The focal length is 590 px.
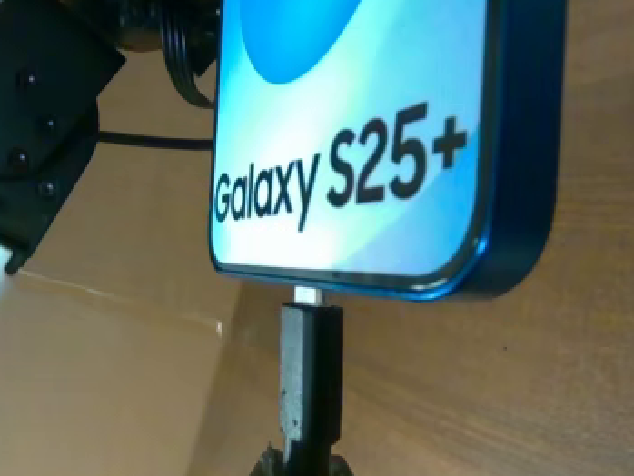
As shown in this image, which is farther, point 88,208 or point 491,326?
point 88,208

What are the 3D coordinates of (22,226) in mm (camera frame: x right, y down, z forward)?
(-95, -4, 190)

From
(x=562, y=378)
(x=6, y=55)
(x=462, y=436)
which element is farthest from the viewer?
(x=462, y=436)

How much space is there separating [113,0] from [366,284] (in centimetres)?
16.5

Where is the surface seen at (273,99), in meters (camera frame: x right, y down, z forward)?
(-0.006, -0.021, 0.089)

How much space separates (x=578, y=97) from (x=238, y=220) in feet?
1.263

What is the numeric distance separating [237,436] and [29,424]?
28.4cm

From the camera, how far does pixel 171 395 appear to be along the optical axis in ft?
2.777

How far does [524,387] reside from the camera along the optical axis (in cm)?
37.5

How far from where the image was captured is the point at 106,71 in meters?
0.190

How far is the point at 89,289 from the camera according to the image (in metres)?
0.788

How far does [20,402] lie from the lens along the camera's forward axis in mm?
764

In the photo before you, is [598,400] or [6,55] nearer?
[6,55]

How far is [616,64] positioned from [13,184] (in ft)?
1.218

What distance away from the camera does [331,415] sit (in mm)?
85

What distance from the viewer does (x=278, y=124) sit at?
0.279 feet

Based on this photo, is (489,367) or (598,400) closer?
(598,400)

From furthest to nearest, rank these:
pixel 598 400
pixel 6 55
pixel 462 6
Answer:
pixel 598 400, pixel 6 55, pixel 462 6

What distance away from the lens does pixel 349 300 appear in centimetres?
60.1

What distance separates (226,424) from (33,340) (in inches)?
10.88

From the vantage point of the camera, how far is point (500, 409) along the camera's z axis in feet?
1.265

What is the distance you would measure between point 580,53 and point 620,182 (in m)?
0.116

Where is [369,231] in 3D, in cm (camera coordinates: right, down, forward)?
(0.5, -0.1, 6.0)
